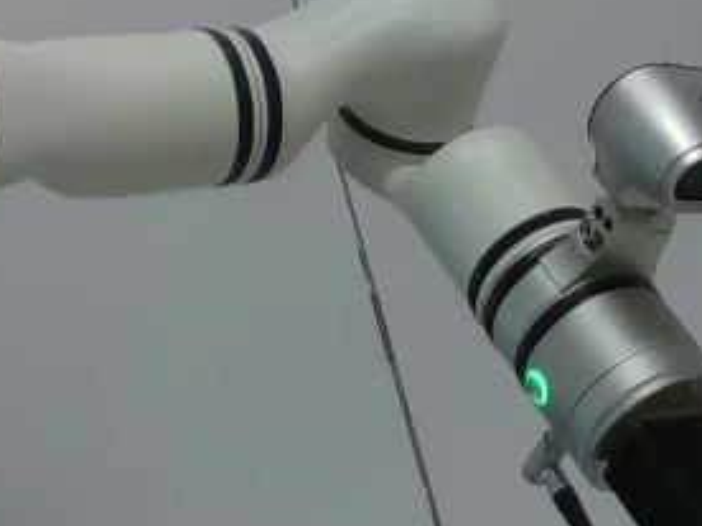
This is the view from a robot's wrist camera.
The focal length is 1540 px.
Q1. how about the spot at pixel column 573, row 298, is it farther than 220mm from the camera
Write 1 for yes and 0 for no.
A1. 1

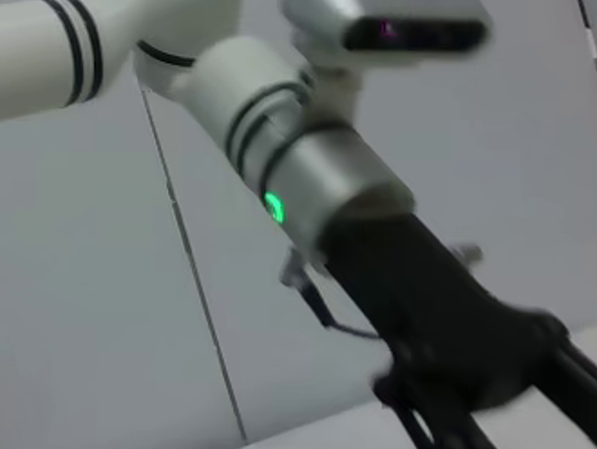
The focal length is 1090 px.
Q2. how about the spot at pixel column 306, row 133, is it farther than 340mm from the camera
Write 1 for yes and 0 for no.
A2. 1

